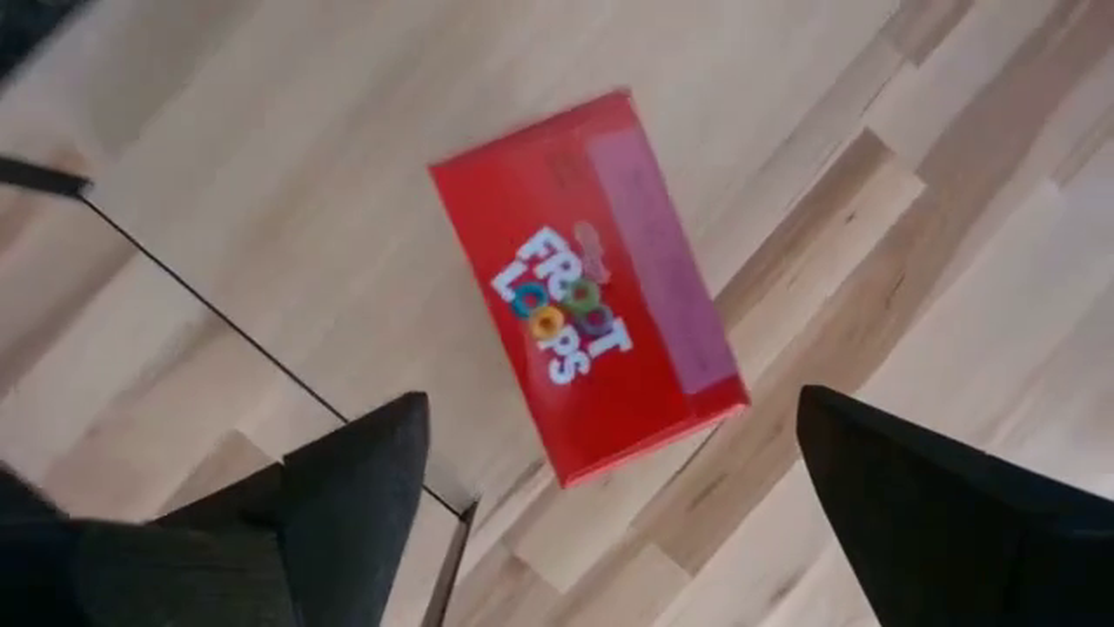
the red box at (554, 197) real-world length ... 6.8 centimetres
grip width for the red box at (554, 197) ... 4.1 centimetres
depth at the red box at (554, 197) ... 11.2 centimetres
